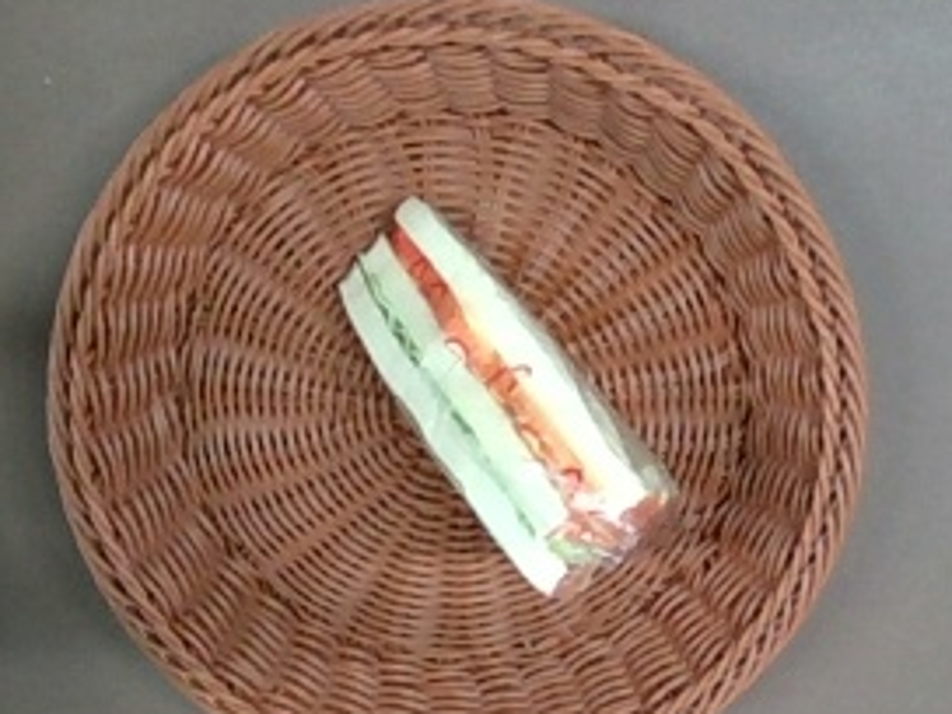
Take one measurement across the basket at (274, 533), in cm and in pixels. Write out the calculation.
Physical span: about 28.8 cm
Edge pixels: (50, 395), (862, 395)
Apparent span = 862 - 50 = 812 px
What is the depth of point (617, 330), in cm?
51.2
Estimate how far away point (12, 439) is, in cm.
54.4
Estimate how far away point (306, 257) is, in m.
0.51
